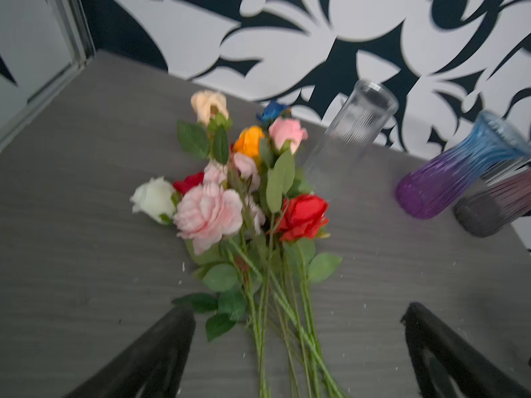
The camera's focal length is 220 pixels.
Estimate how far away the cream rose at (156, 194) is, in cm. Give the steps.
Physical size ~ 4.9 cm
Endpoints: (148, 215), (163, 178)
Size in pixels = sqrt((163 - 148)**2 + (215 - 178)**2) = 40 px
Distance = focal length * physical size / size in pixels = 220 * 4.9 / 40 = 26.9 cm
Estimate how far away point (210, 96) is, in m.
0.311
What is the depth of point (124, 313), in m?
0.246
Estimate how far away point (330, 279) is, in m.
0.358
